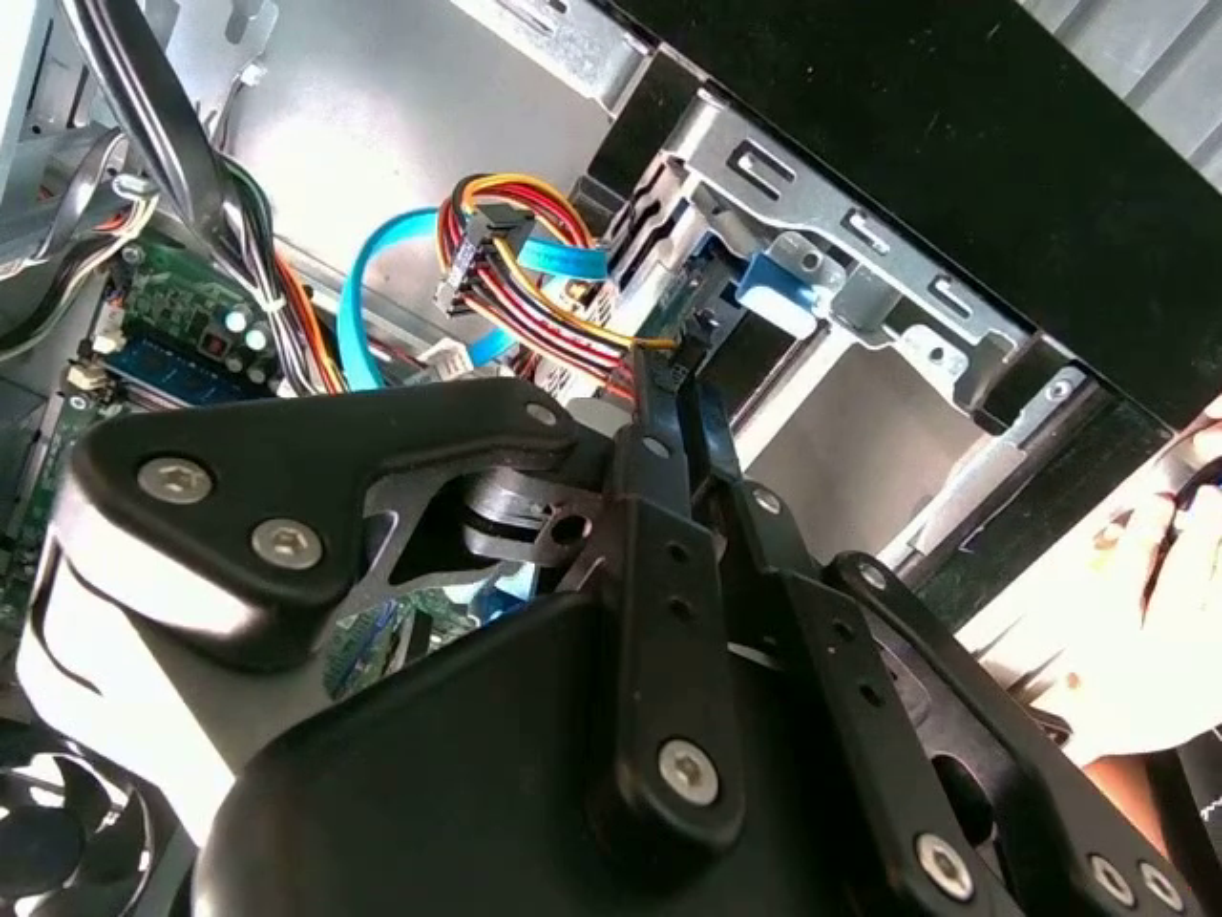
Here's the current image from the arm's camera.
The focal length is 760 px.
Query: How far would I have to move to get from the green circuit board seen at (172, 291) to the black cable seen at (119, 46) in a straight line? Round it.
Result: About 6 in.
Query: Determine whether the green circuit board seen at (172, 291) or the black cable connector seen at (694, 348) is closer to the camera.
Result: The black cable connector.
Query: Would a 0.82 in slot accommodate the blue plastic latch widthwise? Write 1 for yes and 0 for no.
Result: 1
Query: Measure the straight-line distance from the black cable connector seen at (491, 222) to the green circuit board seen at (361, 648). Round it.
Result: About 10 in.
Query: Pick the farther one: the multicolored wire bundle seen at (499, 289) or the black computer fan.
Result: The black computer fan.
